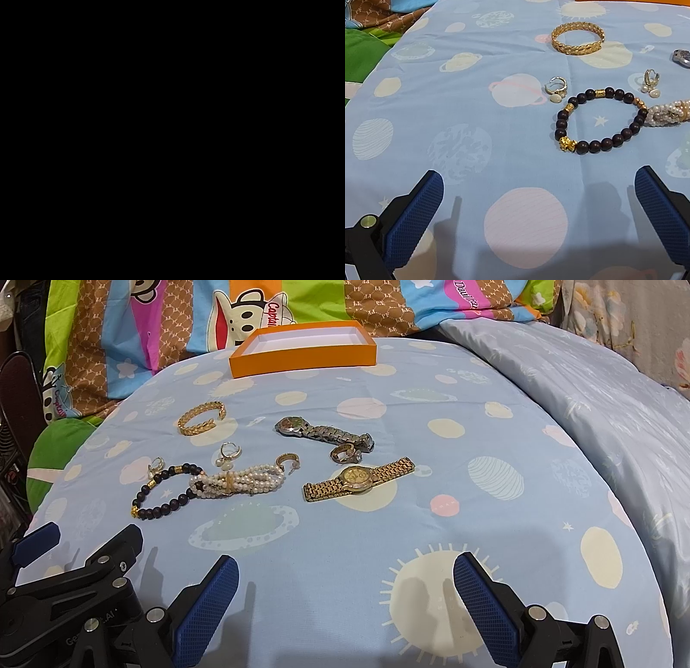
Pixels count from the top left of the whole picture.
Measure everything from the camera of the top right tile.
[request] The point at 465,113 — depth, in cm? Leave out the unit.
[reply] 18.8
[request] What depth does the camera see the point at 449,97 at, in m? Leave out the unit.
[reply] 0.203
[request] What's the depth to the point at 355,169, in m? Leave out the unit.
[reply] 0.169
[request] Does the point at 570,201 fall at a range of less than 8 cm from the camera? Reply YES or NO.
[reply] NO.
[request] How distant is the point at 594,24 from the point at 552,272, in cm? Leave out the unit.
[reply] 24.1
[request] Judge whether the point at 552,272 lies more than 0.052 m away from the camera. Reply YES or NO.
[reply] YES.
